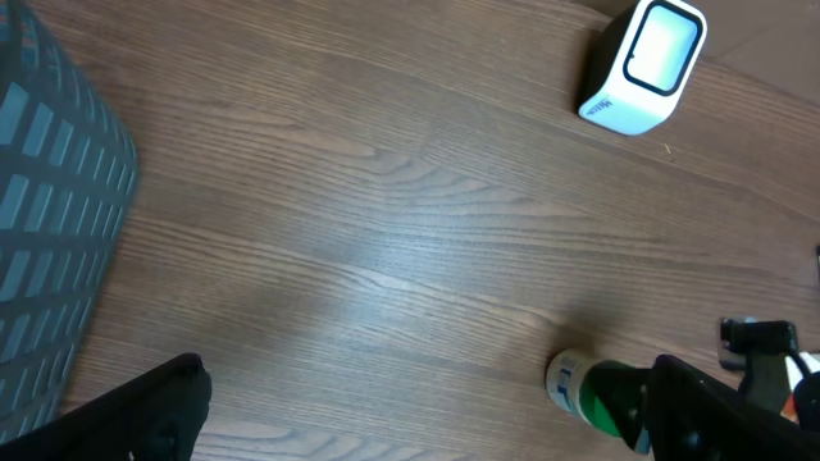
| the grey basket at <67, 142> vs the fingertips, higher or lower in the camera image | Higher. |
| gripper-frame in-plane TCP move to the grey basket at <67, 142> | Left by 189 mm; up by 17 mm. |
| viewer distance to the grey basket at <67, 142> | 225 mm. |
